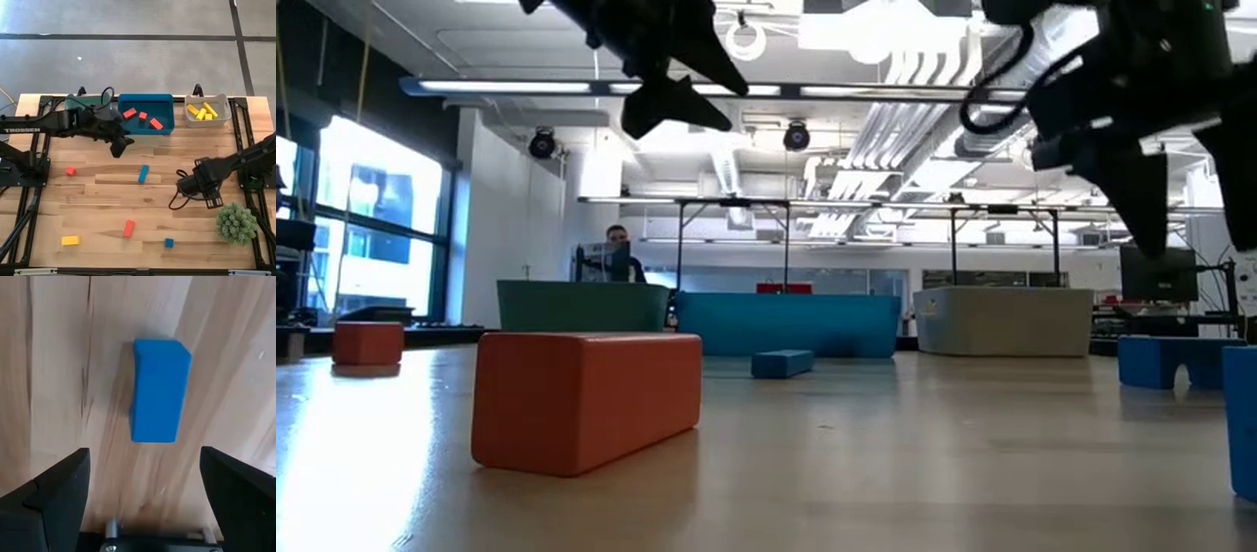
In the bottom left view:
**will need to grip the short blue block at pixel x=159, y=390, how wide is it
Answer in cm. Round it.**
around 3cm

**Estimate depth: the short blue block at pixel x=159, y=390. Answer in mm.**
around 147mm

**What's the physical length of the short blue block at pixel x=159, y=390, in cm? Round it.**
around 7cm

